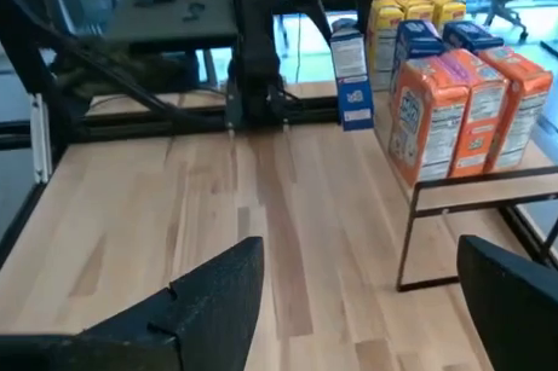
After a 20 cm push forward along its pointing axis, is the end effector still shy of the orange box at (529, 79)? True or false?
true
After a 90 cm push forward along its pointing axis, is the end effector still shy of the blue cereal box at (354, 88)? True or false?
false
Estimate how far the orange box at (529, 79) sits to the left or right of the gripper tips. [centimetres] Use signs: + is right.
+18.5
